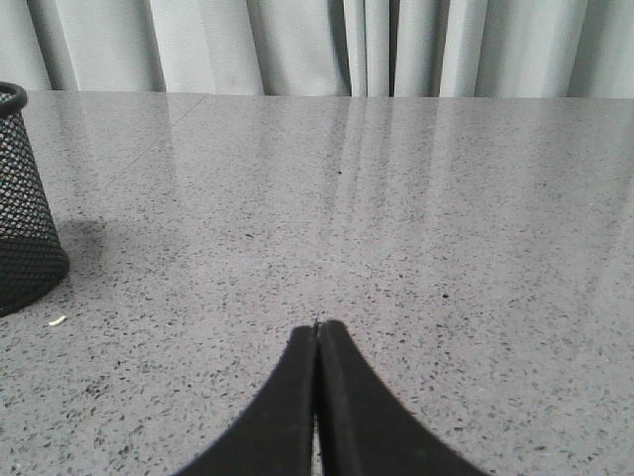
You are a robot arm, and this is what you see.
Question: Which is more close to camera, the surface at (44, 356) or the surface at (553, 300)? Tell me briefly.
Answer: The nearer one is the surface at (44, 356).

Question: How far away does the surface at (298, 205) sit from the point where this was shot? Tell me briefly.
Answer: It's 34.8 cm away.

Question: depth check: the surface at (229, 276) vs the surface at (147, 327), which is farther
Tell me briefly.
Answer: The surface at (229, 276), it's more distant.

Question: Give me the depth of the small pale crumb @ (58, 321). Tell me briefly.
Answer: Its depth is about 23.6 cm.

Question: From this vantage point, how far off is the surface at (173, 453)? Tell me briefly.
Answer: Roughly 17.4 cm.

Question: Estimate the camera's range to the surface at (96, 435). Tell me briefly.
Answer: That's 18.1 cm.

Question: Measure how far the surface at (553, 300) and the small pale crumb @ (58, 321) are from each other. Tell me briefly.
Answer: They're about 24.6 cm apart.

